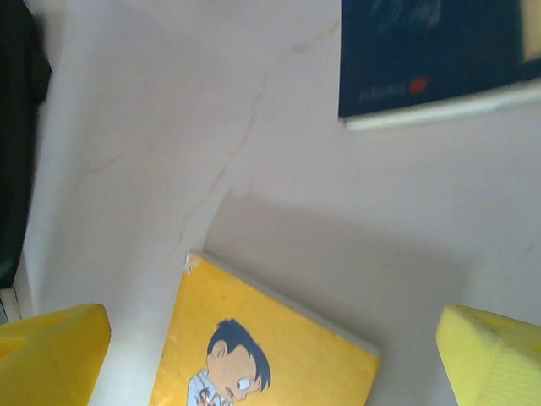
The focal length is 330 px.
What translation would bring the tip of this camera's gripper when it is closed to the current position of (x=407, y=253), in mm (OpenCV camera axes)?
(70, -8, 76)

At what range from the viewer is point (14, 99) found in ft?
1.197

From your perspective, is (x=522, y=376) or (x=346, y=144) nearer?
(x=522, y=376)

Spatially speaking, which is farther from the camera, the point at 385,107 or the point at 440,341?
the point at 385,107

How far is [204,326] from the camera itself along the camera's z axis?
0.225 metres

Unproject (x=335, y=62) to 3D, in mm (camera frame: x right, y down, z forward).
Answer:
(39, -81, 192)

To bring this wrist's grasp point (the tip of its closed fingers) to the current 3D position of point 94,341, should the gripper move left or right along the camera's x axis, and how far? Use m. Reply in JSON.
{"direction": "left", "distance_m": 0.048}

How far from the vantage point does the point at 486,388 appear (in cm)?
7.4

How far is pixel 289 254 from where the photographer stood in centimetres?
20.6

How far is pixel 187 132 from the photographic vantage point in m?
0.255

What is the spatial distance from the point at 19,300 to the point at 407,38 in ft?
1.613

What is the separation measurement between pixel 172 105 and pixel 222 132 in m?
0.060

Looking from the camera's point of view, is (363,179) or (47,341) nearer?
(47,341)

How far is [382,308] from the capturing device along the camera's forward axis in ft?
0.575

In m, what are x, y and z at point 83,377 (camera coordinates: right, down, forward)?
(-0.047, 0.045, 0.083)

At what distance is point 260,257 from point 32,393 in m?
0.157

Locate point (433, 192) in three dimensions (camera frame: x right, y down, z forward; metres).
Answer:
(0.082, -0.005, 0.164)

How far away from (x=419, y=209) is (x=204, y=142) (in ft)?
0.507

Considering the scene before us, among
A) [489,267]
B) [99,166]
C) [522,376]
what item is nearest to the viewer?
[522,376]

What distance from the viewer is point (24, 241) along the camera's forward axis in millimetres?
403

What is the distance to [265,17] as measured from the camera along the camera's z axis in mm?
219

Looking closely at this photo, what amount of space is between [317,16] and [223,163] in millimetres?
111

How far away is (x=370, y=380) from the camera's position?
6.53 inches

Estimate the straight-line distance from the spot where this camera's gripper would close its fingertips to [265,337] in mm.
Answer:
115

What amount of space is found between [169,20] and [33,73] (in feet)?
0.697

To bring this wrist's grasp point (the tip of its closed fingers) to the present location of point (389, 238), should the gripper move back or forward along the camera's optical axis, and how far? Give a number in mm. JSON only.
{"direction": "forward", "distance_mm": 81}

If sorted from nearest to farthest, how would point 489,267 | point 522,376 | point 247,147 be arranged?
point 522,376
point 489,267
point 247,147
